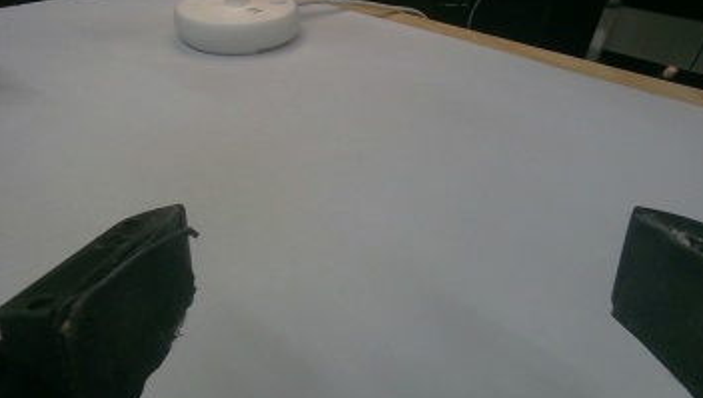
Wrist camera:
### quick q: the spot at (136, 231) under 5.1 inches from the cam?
yes

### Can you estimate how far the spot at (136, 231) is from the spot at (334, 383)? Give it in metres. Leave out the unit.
0.11

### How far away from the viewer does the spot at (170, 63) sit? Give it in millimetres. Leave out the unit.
376

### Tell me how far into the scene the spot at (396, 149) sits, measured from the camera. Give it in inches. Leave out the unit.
11

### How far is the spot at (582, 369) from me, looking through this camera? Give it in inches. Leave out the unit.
7

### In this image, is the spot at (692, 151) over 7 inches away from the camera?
yes

